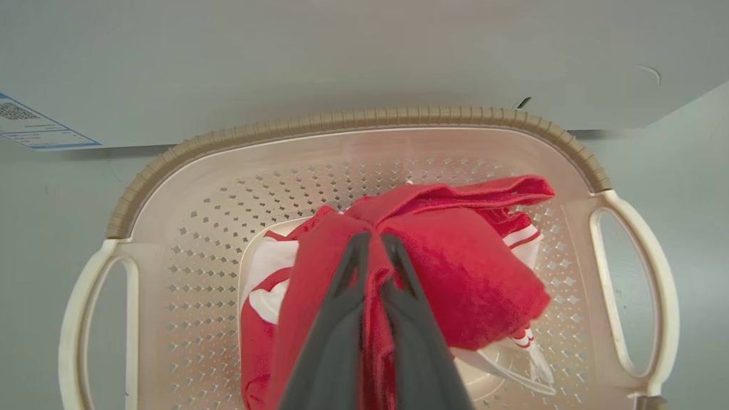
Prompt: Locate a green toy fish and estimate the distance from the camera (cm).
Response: I don't see a green toy fish.

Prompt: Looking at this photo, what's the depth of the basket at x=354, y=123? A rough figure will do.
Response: Looks like 20 cm.

